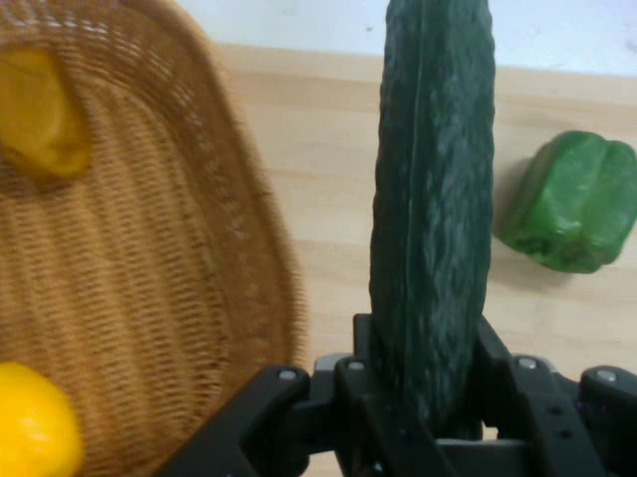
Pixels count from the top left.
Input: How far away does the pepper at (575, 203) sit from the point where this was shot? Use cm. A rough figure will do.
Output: 36 centimeters
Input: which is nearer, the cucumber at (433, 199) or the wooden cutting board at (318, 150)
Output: the cucumber
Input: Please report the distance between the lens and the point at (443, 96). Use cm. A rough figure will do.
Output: 14 centimeters
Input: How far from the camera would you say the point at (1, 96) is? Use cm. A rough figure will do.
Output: 35 centimeters
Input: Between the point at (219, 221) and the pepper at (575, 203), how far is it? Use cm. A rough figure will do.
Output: 22 centimeters
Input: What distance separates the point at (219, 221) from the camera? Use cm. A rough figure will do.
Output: 39 centimeters
